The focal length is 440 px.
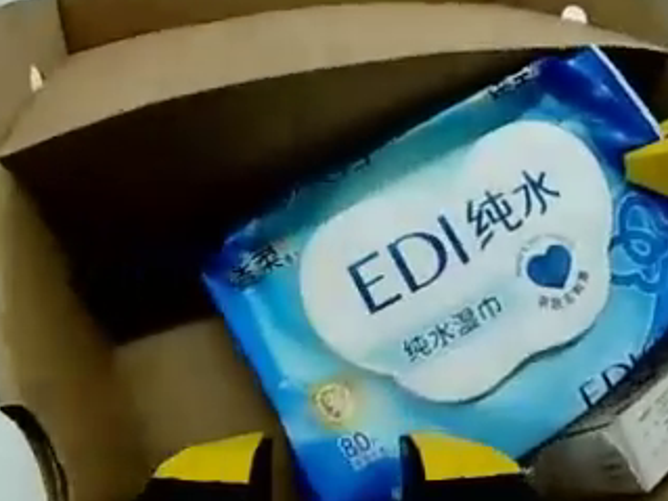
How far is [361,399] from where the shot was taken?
125 millimetres

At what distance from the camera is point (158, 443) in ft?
0.450

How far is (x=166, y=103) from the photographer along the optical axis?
10.0 cm

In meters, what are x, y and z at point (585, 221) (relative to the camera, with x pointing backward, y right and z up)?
(-0.128, 0.082, 0.009)

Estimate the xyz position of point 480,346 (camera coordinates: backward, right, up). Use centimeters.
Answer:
(-12.5, 4.4, -2.9)

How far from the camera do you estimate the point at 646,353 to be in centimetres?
11.8

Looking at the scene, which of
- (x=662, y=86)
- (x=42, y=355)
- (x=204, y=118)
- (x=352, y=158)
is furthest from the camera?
(x=662, y=86)

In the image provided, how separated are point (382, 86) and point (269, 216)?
0.055 meters

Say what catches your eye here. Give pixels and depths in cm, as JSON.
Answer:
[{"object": "open cardboard shoe box", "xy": [53, 309], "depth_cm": 9.9}, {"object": "blue wet wipes pack", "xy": [461, 267], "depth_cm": 12.9}, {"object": "small white carton", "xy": [660, 390], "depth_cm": 11.0}]

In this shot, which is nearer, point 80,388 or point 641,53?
point 80,388

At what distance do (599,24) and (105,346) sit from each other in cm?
30.2

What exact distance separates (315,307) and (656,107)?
0.207 m

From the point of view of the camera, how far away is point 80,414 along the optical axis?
0.305ft

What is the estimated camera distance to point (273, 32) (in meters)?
0.168

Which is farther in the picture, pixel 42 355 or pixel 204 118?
pixel 204 118

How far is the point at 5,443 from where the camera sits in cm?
12.9

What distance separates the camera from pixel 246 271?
14.2cm

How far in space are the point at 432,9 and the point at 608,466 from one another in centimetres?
23.8
